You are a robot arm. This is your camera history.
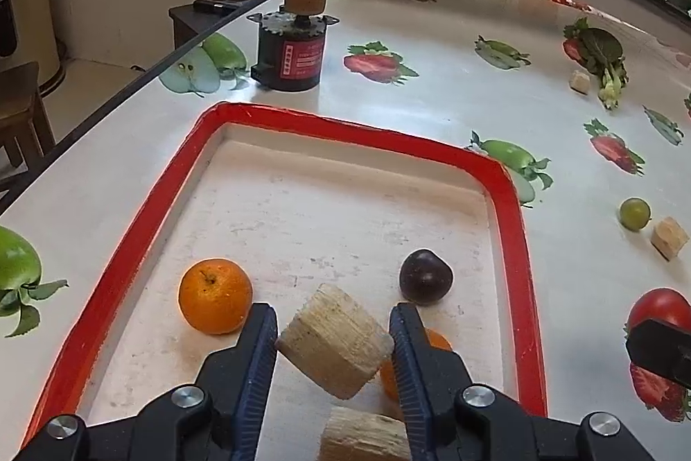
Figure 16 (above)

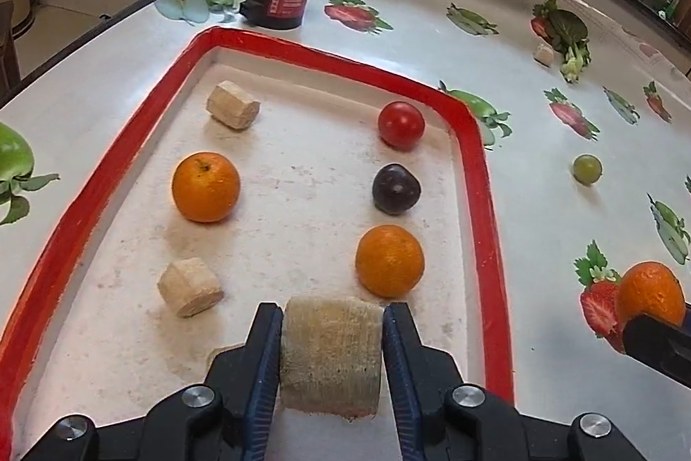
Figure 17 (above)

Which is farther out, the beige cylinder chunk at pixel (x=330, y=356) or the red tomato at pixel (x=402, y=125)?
Probably the red tomato.

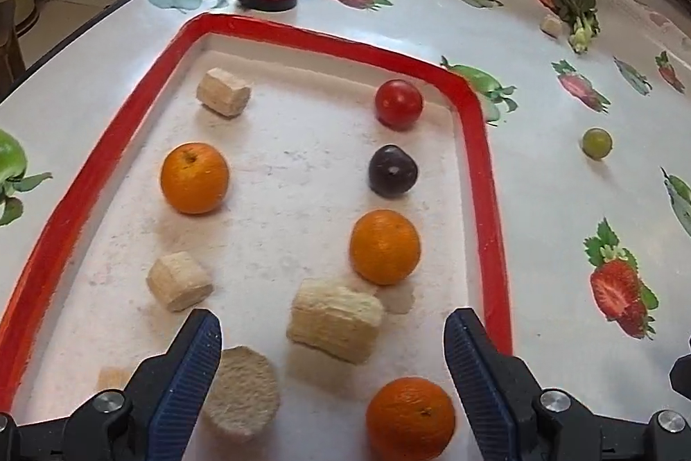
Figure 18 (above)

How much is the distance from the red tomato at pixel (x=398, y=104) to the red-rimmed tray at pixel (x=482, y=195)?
I get 7.7 centimeters.

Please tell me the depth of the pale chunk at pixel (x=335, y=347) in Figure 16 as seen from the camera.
10.5 centimeters or so.

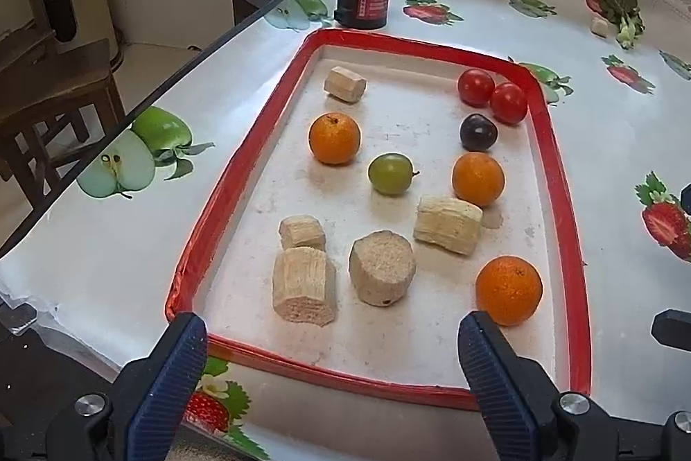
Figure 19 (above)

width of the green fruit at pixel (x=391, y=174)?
roughly 2.8 centimeters

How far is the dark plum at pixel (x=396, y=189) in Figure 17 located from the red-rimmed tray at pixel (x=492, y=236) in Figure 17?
approx 6.0 centimeters

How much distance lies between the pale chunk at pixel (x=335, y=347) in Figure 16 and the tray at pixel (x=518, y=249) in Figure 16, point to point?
Roughly 16.2 centimeters in a straight line.

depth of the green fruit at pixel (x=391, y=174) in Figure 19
Roughly 25.8 centimeters.

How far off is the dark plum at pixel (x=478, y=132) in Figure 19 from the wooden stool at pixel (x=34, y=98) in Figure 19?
103.6 centimeters

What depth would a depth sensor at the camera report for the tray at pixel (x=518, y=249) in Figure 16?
Estimated at 22.7 centimeters.

